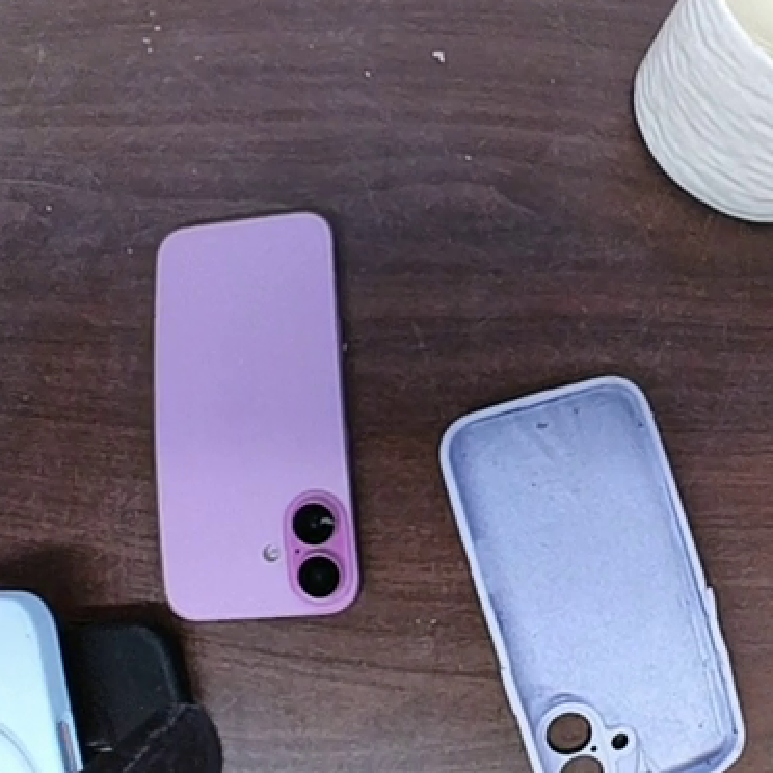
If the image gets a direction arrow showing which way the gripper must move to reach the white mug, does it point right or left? right
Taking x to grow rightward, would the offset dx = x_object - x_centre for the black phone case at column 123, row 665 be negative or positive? negative
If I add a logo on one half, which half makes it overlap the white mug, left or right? right
